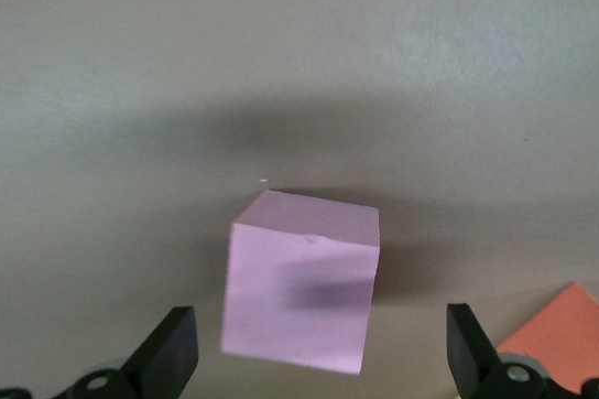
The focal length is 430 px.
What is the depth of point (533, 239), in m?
0.23
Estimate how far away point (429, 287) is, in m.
0.24
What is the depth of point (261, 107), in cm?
22.4
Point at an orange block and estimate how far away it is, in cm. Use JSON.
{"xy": [574, 335], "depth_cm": 20.3}
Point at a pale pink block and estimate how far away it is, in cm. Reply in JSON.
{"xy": [305, 252], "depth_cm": 17.6}
